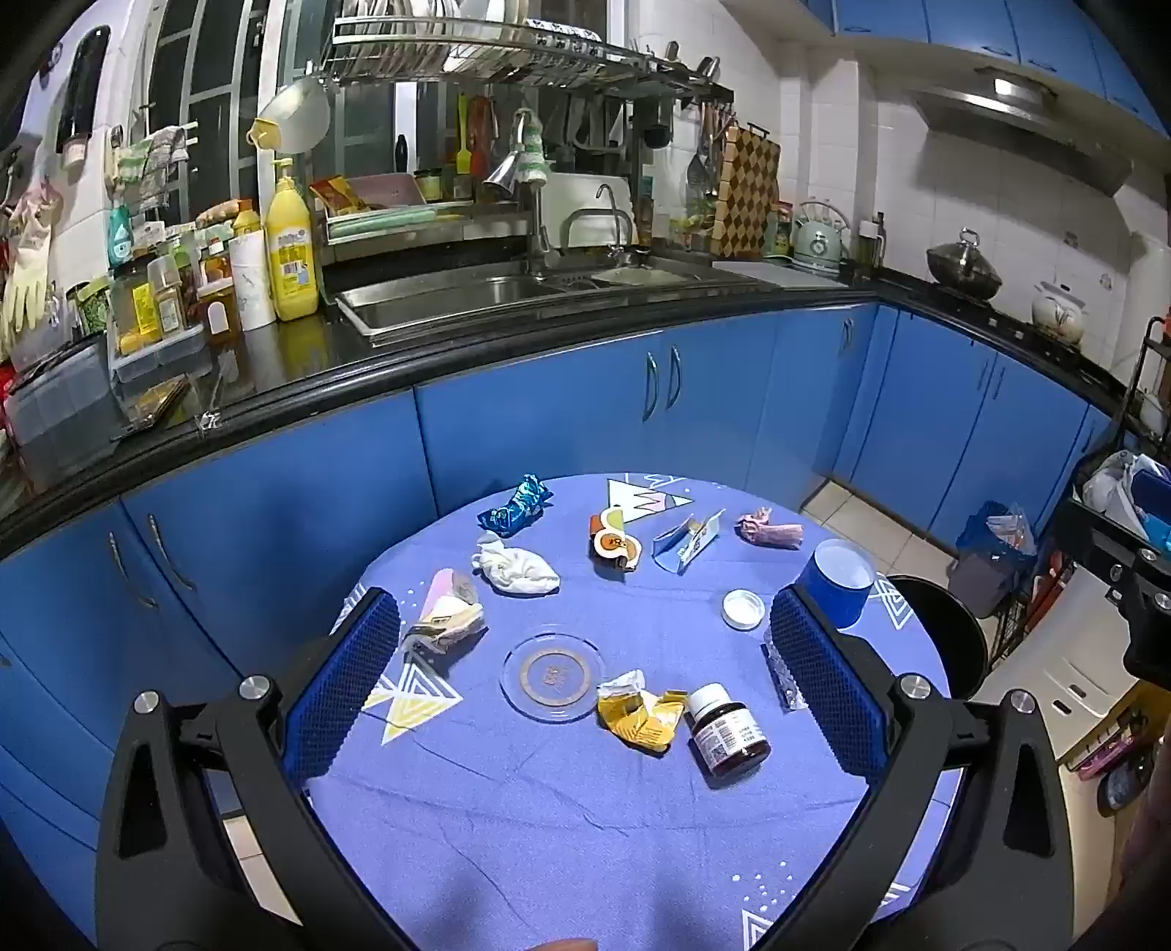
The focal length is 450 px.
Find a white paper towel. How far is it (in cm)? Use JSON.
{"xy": [249, 249], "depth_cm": 52.5}
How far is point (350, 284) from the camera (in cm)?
77.0
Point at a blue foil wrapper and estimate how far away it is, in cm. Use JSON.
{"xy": [530, 497], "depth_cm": 48.4}
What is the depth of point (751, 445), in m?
0.995
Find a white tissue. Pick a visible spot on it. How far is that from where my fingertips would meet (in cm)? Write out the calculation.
Where the fingertips would meet: at (583, 589), depth ≈ 13.1 cm
White tissue: at (510, 569), depth ≈ 40.3 cm
Forward = object depth − fingertip depth = 40.3 − 13.1 = 27.2 cm
Right of the fingertips ≈ -6.7 cm
Down from the fingertips ≈ 5.5 cm
Distance = √(forward² + right² + down²) = √(27.2² + (-6.7)² + 5.5²) = 28.5 cm
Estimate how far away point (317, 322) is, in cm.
58.0
